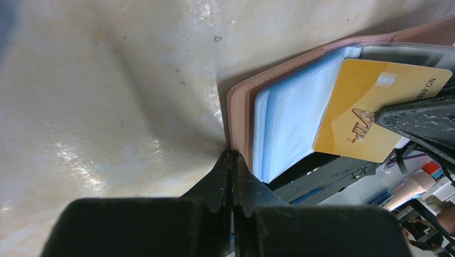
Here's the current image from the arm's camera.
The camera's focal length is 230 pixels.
Would a leftward move of the gripper carry it away from the yellow credit card at (376, 84)? (Y/N)
Y.
Hey, if I nudge the gripper 1.4 cm forward, are the fingertips going to end up past the yellow credit card at (376, 84)? (Y/N)
N.
Need to move the gripper toward the leather at (435, 33) — which way sideways should it go?
Right.
Compared with the yellow credit card at (376, 84), is the leather at (435, 33) down or up in the picture?
Up.
